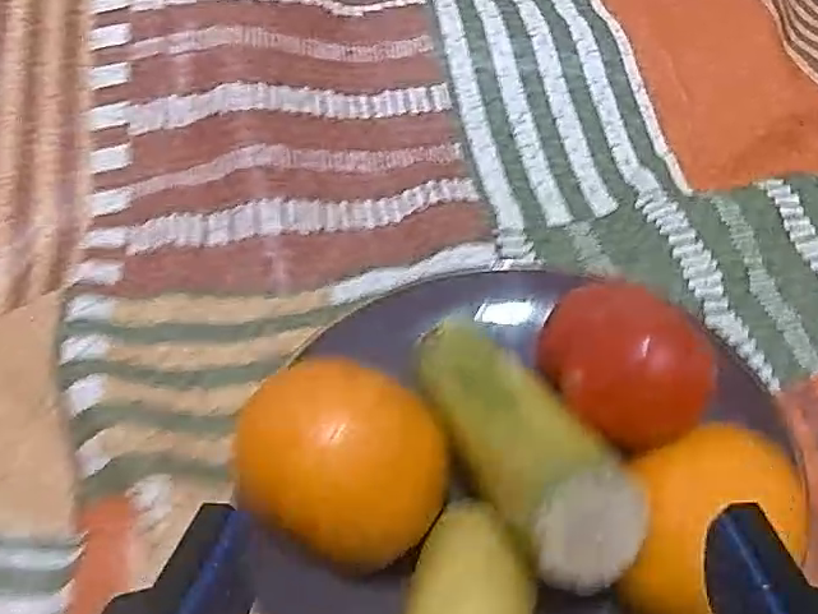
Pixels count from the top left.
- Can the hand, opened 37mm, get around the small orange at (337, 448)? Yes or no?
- No
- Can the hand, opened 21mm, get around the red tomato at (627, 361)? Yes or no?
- No
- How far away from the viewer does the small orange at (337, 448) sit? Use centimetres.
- It's 21.2cm away.
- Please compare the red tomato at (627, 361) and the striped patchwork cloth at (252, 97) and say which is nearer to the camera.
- Pretty sure it's the red tomato.
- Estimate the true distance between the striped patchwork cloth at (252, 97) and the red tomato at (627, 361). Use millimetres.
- Approximately 250mm.
